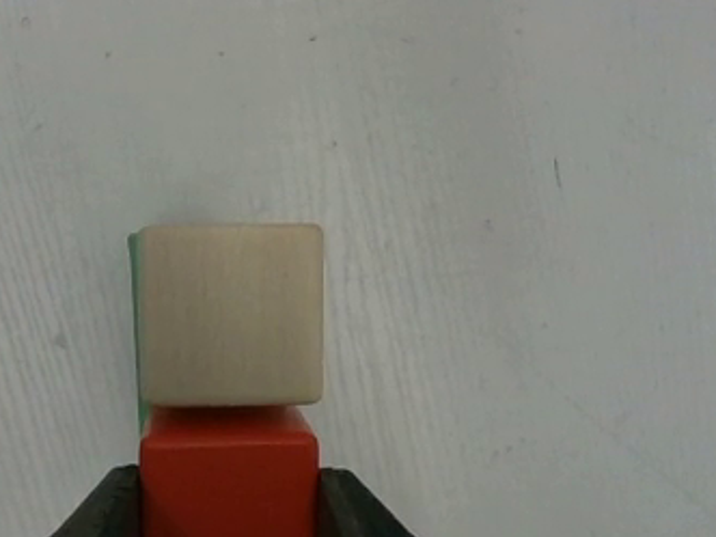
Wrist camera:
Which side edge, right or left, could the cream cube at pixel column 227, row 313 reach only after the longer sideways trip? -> right
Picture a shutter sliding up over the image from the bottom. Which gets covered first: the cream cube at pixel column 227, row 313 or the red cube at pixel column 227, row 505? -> the red cube
